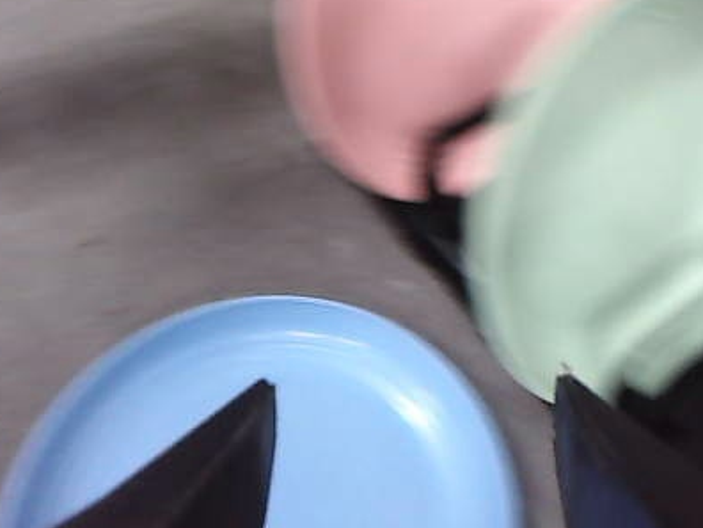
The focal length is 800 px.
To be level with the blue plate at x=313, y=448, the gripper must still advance 19.2 centimetres.
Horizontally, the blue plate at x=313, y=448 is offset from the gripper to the left.
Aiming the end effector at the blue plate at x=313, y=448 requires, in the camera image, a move down.
